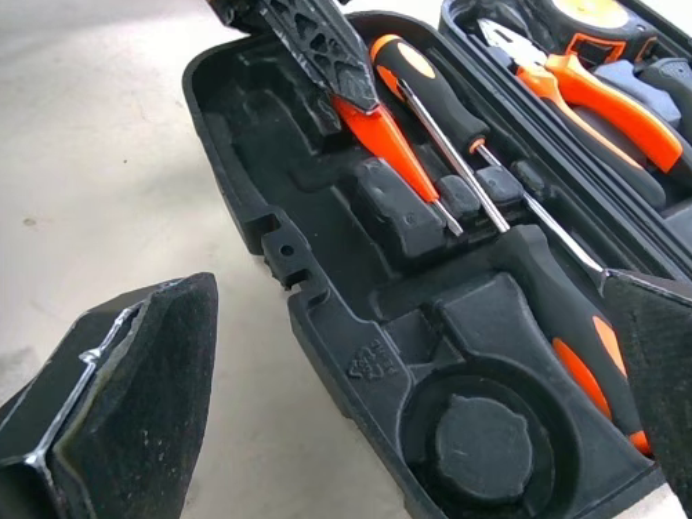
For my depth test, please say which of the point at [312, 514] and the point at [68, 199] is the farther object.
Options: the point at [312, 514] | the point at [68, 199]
the point at [68, 199]
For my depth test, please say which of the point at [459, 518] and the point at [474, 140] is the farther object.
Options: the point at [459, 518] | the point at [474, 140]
the point at [474, 140]
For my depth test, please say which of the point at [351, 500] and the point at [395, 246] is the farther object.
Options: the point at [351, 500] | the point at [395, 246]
the point at [395, 246]
